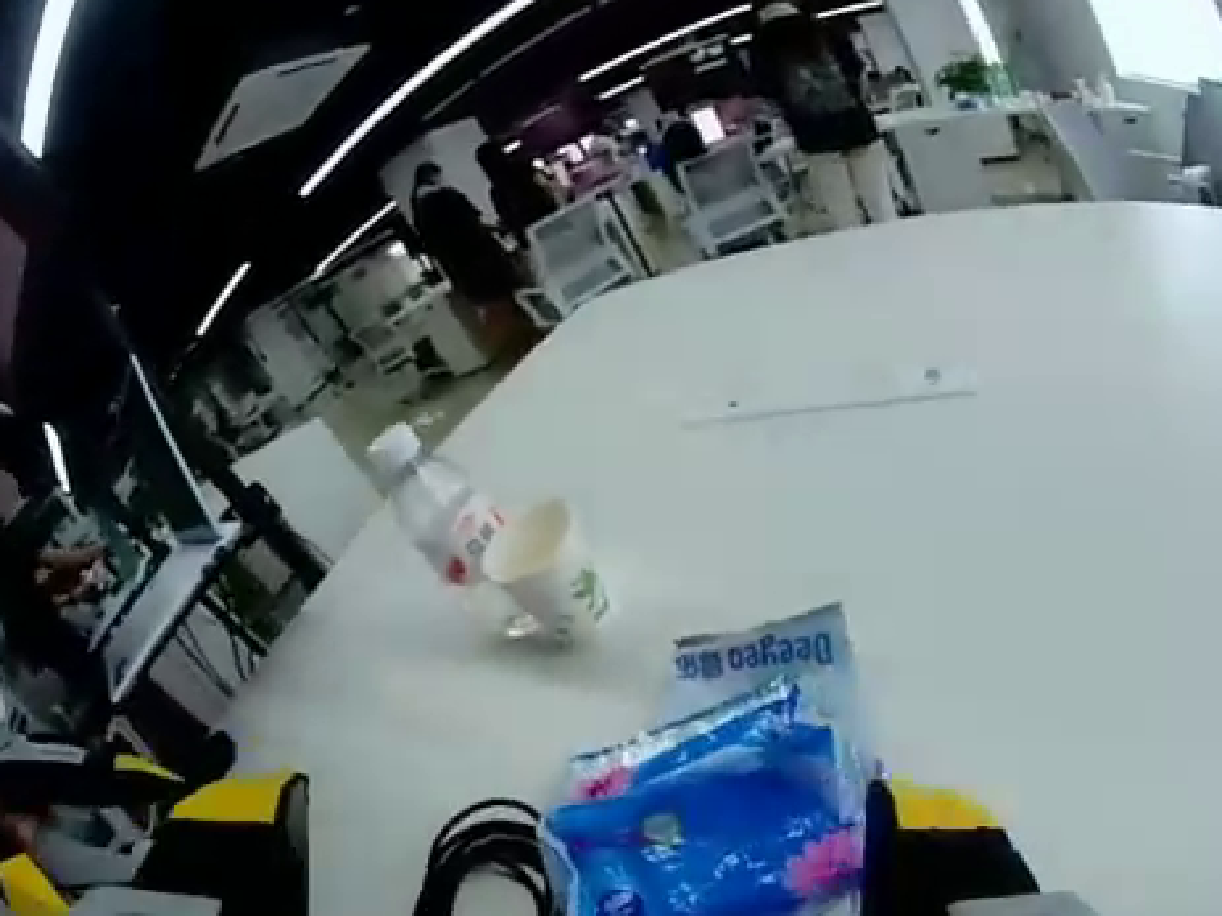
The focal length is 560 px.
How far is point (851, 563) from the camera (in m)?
0.315
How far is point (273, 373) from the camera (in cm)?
474.0
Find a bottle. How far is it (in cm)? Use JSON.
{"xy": [444, 516], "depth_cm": 35.9}
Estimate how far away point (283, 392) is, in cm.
483.3
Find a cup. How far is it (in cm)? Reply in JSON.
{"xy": [539, 563], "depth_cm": 33.6}
